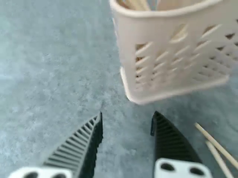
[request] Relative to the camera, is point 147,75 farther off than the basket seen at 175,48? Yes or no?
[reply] yes
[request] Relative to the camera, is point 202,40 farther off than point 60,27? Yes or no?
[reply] no
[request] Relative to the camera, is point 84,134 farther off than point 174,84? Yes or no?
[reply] no
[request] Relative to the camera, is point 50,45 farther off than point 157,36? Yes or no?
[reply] yes
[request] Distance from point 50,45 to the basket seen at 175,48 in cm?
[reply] roughly 22.9 cm
